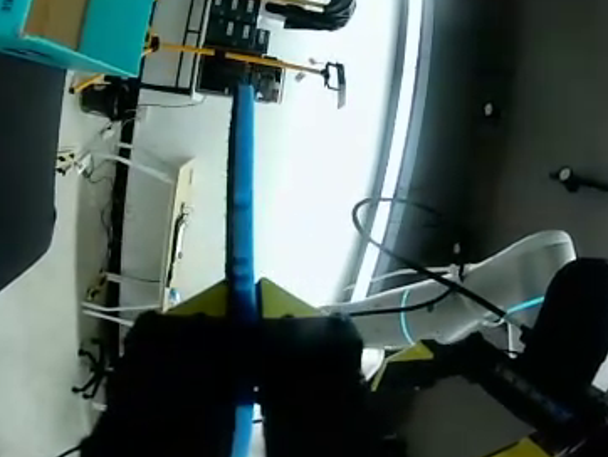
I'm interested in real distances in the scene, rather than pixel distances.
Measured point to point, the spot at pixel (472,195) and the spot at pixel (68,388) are 407 cm apart.
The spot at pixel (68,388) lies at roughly 236 cm from the camera.
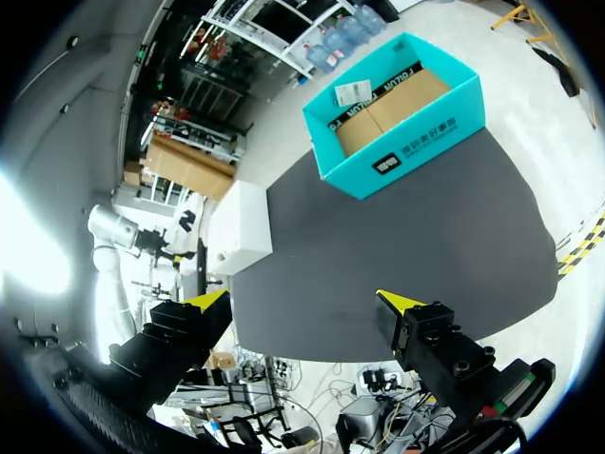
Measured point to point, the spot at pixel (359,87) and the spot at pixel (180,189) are 535 cm apart.
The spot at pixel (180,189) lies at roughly 456 cm from the camera.
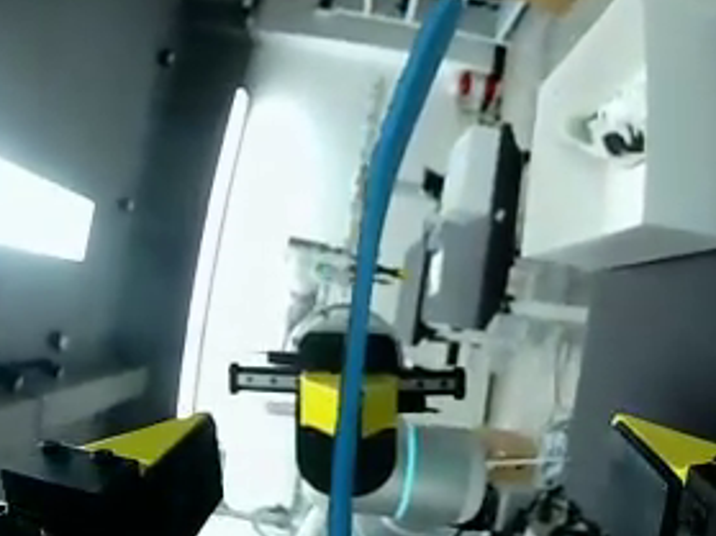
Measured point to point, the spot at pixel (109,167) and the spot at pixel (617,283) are 440 cm apart.
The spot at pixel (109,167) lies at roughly 426 cm from the camera.
